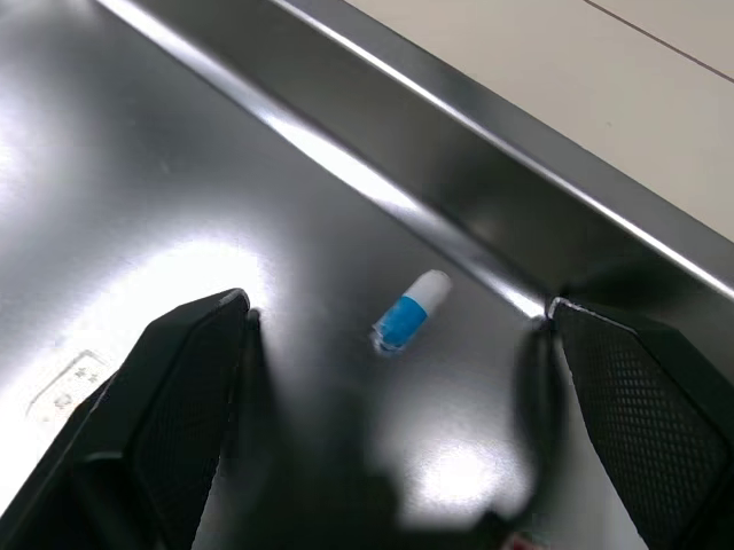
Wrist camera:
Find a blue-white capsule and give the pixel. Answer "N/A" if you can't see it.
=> (410, 309)
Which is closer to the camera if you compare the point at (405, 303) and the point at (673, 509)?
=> The point at (673, 509)
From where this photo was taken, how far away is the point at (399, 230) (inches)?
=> ~4.7 in
